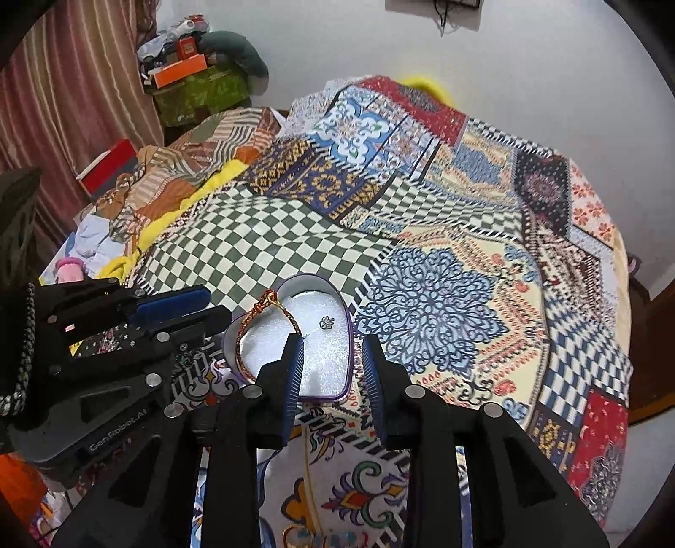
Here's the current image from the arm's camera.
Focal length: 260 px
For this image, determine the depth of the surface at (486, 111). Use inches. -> I'd estimate 33.4in.
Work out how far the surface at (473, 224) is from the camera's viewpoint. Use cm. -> Close to 26.9cm.
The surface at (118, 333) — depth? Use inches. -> 9.0in or so.
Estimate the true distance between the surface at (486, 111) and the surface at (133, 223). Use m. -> Around 1.415m, point to point.
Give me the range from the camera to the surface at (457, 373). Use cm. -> 16.6cm or so.
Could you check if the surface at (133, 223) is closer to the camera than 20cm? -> no
